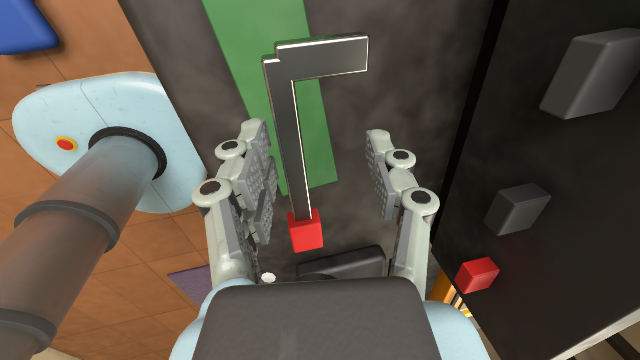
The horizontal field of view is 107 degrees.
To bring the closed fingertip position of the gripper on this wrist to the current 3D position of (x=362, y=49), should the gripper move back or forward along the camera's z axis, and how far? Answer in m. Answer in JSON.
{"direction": "back", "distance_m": 0.032}

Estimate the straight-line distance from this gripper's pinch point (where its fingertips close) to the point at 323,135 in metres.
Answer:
0.141

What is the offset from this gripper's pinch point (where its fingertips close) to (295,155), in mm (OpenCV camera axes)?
(-14, 2, -4)

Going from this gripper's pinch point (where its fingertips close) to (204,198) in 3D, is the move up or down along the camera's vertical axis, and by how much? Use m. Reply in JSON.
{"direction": "down", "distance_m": 0.023}

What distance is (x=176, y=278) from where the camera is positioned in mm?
1526

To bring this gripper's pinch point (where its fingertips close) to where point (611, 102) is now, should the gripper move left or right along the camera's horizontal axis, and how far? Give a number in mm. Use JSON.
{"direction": "right", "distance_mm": 183}

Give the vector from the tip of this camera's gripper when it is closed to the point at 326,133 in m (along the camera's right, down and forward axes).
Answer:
(0.008, -0.038, 0.135)

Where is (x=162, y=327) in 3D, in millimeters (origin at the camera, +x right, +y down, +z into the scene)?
(-1247, 1168, 1890)

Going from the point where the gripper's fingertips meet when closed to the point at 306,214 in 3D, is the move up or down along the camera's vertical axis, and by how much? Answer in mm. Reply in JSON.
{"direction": "down", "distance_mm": 41}

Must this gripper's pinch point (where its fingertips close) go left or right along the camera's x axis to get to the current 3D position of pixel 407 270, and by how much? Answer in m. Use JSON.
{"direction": "right", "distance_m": 0.029}

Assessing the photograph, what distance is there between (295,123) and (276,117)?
0.011 metres

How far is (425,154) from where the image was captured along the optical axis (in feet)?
1.135

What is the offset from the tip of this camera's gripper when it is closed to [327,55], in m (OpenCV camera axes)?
(0.004, -0.042, -0.033)

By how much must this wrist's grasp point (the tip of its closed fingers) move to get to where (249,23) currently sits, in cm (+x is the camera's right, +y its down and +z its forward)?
(-5.9, -11.6, 5.7)

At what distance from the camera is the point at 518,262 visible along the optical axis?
25.0 cm

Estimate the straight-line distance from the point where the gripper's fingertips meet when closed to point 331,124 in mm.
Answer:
152

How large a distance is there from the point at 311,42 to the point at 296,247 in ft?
0.456

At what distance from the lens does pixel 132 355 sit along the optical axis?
2081 mm

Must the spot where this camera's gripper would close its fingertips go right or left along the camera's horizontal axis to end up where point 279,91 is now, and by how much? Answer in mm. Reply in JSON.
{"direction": "left", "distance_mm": 19}
